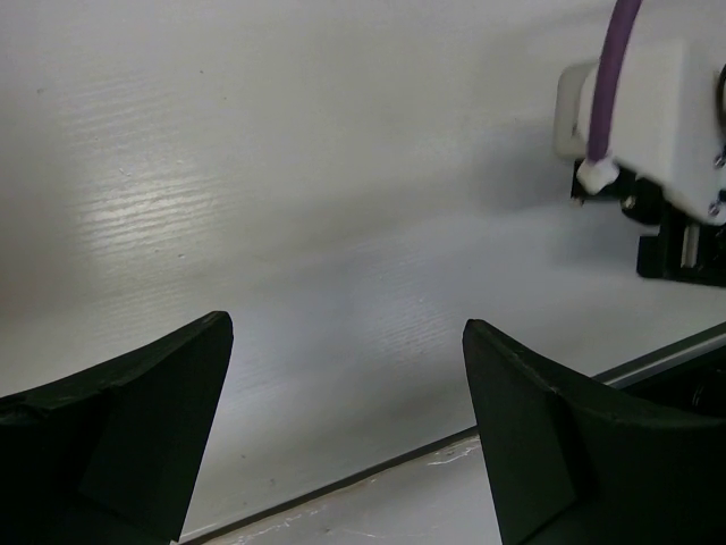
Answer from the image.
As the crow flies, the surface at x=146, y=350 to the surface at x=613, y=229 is 12.7 in.
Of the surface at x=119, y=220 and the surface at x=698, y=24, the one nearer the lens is the surface at x=119, y=220.
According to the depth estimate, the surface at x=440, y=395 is 11.8 in from the camera.
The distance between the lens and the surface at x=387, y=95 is 10.6 in.
